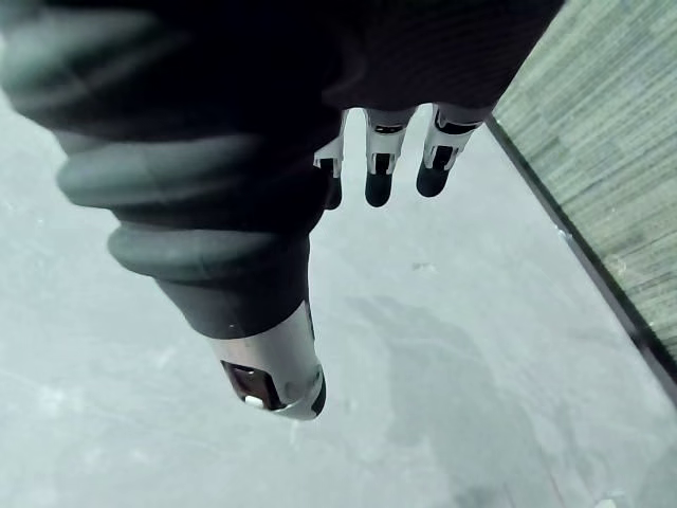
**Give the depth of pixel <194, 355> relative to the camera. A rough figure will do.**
182 millimeters

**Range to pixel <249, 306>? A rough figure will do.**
61 millimeters

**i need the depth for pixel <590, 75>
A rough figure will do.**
611 millimeters

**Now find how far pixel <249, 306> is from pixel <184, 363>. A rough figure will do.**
142 millimeters

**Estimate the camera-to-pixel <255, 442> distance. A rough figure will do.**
174 millimeters

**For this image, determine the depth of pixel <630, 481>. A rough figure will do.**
328 millimeters

